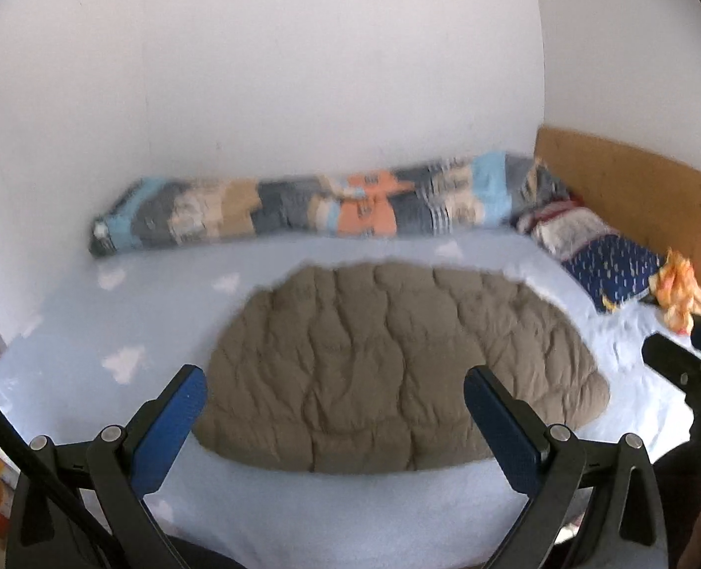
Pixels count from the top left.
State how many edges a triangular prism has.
Nine edges
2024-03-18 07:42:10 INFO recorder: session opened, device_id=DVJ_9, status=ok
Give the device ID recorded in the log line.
The device ID in the log line is DVJ_9.
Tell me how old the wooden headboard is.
I can't tell the age of the wooden headboard from a photo.
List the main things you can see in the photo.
Bed, quilted cushion, rolled blanket, patterned pillow, wooden board, orange cloth-like item, gripper jaws, walls
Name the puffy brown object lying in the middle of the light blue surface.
It looks like a quilted cushion or a folded quilted cover.
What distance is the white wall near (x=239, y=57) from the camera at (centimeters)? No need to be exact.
The depth is 103cm.
